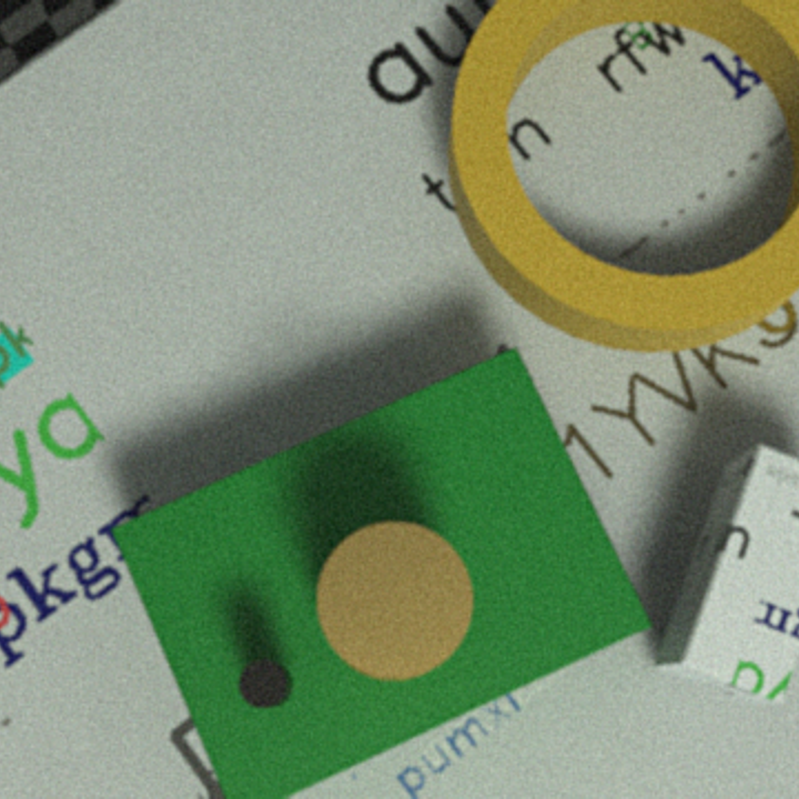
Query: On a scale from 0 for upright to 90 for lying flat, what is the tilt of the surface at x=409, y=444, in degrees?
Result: 90
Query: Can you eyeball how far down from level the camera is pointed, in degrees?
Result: 79
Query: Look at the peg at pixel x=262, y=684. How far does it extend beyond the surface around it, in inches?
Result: 1.0
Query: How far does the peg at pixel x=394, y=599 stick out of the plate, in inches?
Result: 1.6
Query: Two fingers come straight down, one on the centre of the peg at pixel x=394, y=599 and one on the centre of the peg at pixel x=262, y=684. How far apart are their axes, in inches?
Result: 1.2
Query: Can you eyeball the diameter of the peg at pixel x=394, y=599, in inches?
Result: 1.2
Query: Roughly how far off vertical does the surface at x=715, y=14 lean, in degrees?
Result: 0
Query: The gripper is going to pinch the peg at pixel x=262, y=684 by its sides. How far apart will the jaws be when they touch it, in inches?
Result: 0.4
